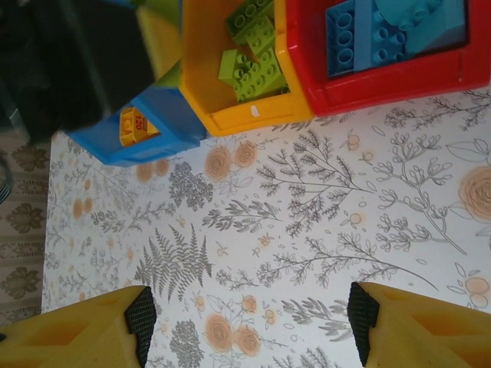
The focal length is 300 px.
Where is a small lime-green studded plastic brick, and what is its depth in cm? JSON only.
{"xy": [234, 64], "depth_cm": 31.3}
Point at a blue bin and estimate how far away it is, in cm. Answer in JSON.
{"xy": [163, 105], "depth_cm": 31.1}
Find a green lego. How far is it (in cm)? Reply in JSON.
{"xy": [239, 22], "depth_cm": 33.1}
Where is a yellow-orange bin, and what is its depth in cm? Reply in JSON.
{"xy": [212, 99], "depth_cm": 31.7}
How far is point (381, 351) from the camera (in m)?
0.074
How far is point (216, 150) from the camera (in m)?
0.364
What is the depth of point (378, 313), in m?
0.075
